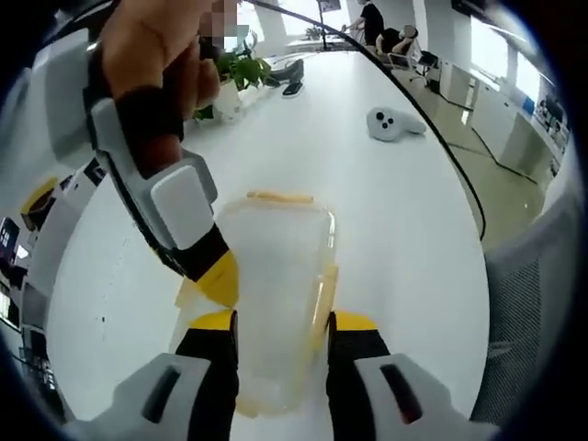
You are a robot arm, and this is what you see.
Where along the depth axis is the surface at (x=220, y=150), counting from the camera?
Estimated at 37.5 centimeters.
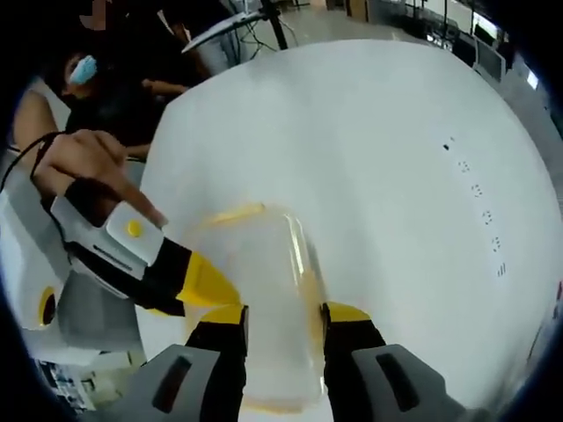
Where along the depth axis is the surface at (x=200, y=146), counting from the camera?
Estimated at 31.0 centimeters.
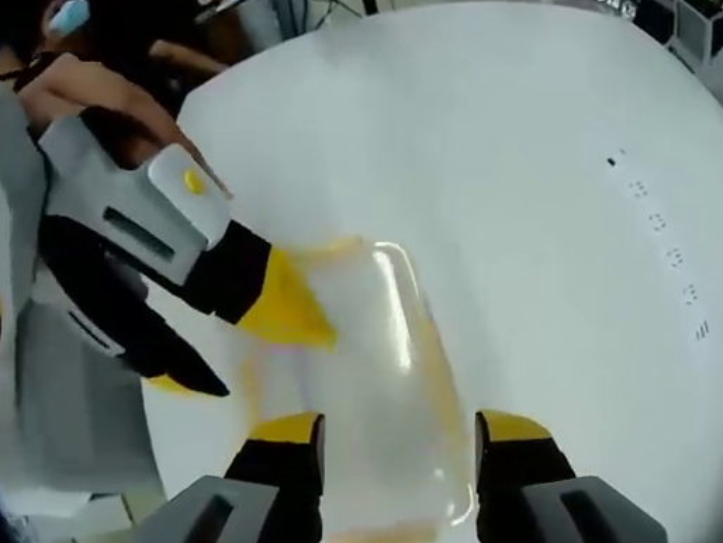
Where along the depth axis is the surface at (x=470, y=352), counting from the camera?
Estimated at 20.2 centimeters.
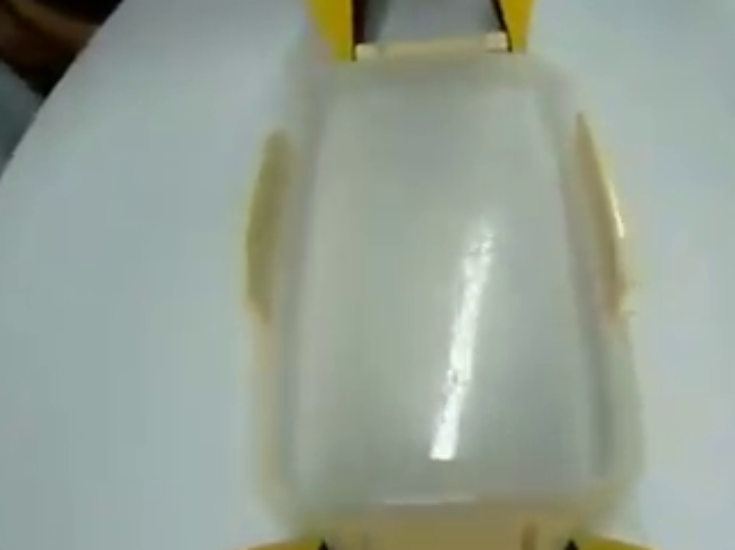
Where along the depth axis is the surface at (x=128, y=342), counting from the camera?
Estimated at 15.8 centimeters.
